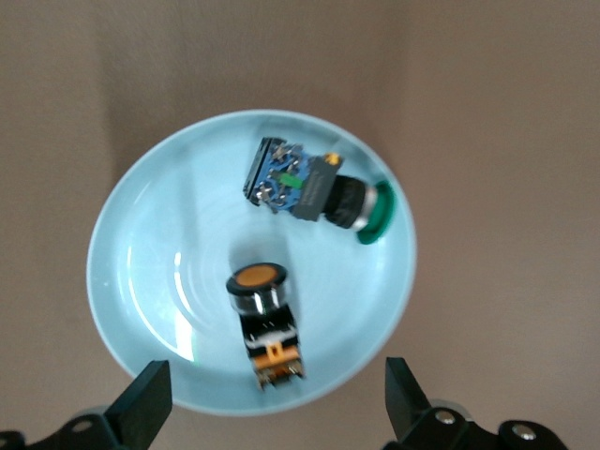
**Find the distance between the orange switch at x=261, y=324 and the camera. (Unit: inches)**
Approximately 7.9 in.

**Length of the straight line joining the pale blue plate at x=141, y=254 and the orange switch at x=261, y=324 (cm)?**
Just about 7.7 cm.

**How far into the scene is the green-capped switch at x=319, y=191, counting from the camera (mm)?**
I'd say 183 mm.

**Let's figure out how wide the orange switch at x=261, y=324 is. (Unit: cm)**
It measures about 2.9 cm.

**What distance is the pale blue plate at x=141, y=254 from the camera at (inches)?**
It's 7.9 in away.

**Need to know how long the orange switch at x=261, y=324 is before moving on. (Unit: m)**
Roughly 0.073 m.

